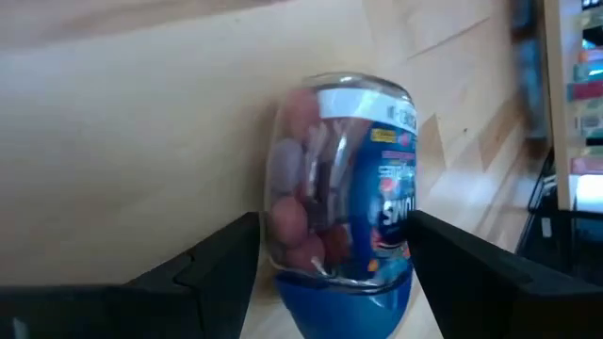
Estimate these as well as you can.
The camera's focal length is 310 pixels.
Operator: Tell me the distance from the viewpoint to the spot at (426, 76).
Robot: ~207 mm
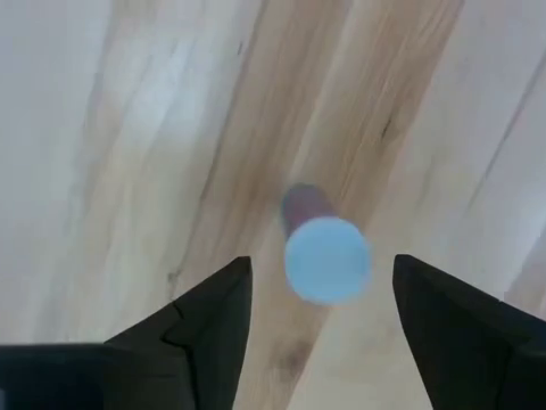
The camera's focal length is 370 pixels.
Operator: Tell me the distance from the viewpoint to the spot at (192, 58).
Robot: ~150 mm
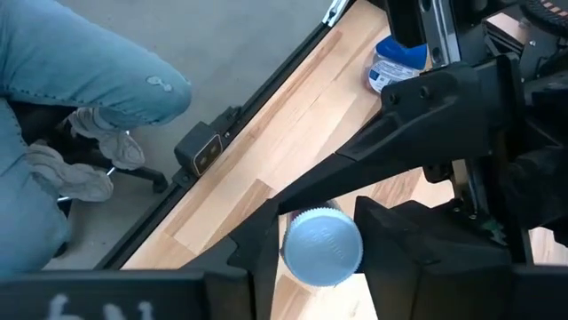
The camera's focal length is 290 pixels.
Operator: Tell me the distance from the viewpoint to the spot at (22, 207).
Robot: ~461 mm
